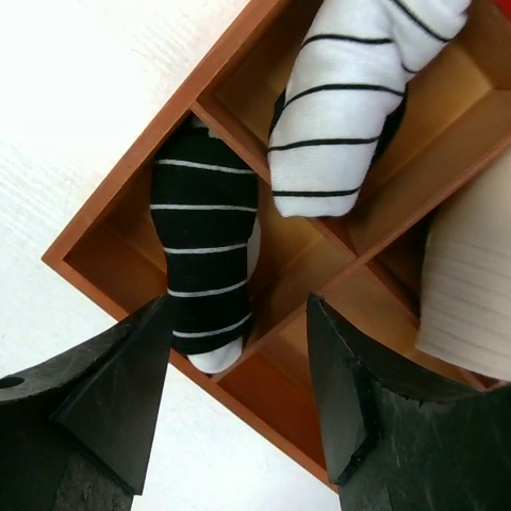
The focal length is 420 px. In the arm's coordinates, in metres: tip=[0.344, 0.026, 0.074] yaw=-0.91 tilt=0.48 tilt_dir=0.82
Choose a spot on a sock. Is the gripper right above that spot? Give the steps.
Sock: pixel (363, 48)
Where the gripper would land: (245, 275)
Offset right in the picture ≈ 0.039 m
Offset up in the picture ≈ 0.083 m
Picture right, in the arm's axes = (cos(yaw), sin(yaw)) = (cos(-0.91), sin(-0.91)) = (0.614, -0.790)
Picture up, in the arm's axes = (-sin(yaw), cos(yaw)) = (0.790, 0.614)
Move = offset right · picture right + offset up · picture up = 0.039 · (0.614, -0.790) + 0.083 · (0.790, 0.614) = (0.090, 0.020) m
Goal = tip + move = (0.344, 0.026) + (0.090, 0.020) = (0.434, 0.046) m
Length of the move = √(0.090² + 0.020²) = 0.092 m
Lined up (within 0.02 m)? 0.092 ≥ 0.02, so no
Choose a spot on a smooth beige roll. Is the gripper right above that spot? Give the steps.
Smooth beige roll: pixel (505, 236)
Where the gripper would land: (245, 275)
Offset right in the picture ≈ 0.091 m
Offset up in the picture ≈ 0.024 m
Picture right, in the arm's axes = (cos(yaw), sin(yaw)) = (cos(-0.91), sin(-0.91)) = (0.614, -0.790)
Picture up, in the arm's axes = (-sin(yaw), cos(yaw)) = (0.790, 0.614)
Move = offset right · picture right + offset up · picture up = 0.091 · (0.614, -0.790) + 0.024 · (0.790, 0.614) = (0.075, -0.057) m
Goal = tip + move = (0.344, 0.026) + (0.075, -0.057) = (0.419, -0.031) m
Length of the move = √(0.075² + (-0.057)²) = 0.094 m
Lined up (within 0.02 m)? 0.094 ≥ 0.02, so no
